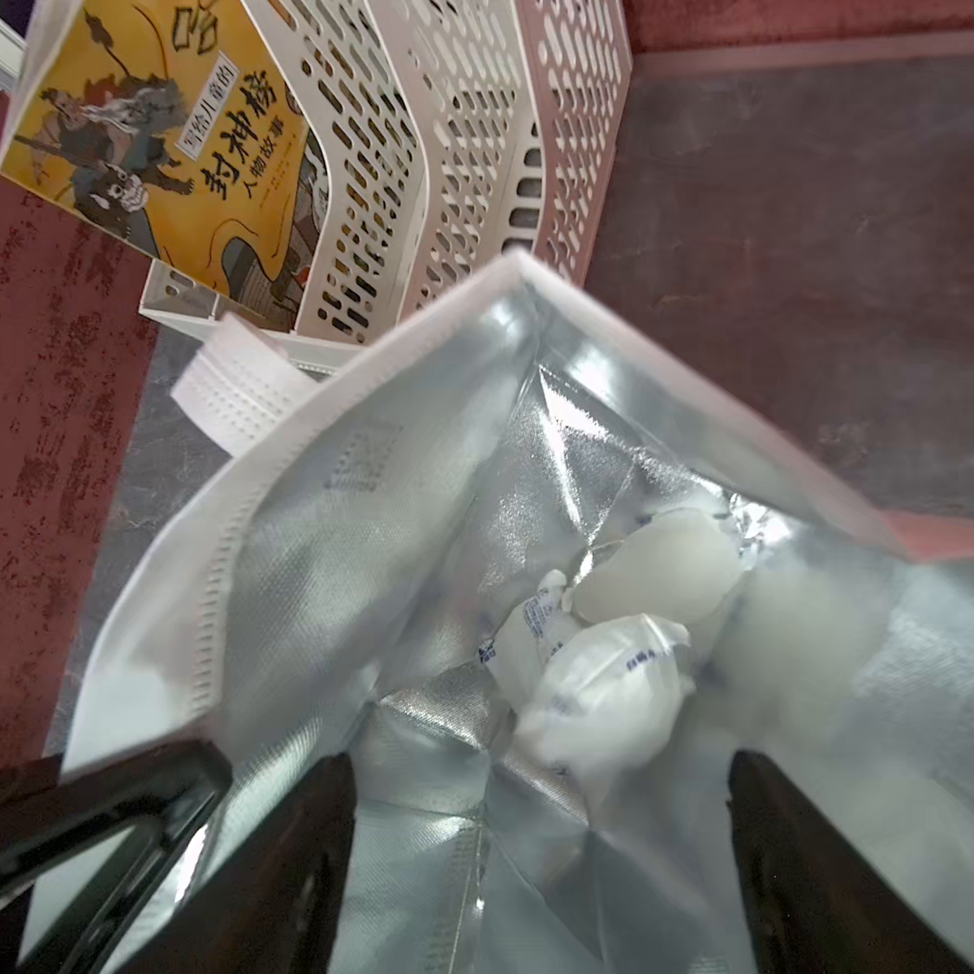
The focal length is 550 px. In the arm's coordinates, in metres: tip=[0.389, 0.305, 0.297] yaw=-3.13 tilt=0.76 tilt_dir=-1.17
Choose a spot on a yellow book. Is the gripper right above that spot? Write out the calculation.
Yellow book: at (144, 143)
Where the gripper would land: (681, 663)
Gap right in the picture ≈ -0.250 m
Gap up in the picture ≈ 0.256 m
Picture right, in the arm's axes = (cos(yaw), sin(yaw)) = (cos(-3.13), sin(-3.13)) = (-1.000, -0.012)
Picture up, in the arm's axes = (-sin(yaw), cos(yaw)) = (0.012, -1.000)
Move = gap right * picture right + gap up * picture up = -0.250 * (-1.000, -0.012) + 0.256 * (0.012, -1.000) = (0.253, -0.253) m
New position = tip + move = (0.389, 0.305) + (0.253, -0.253) = (0.642, 0.052) m
Length of the move = sqrt(0.253^2 + (-0.253)^2) = 0.358 m
Lined up (within 0.02 m)? 0.358 >= 0.02, so no
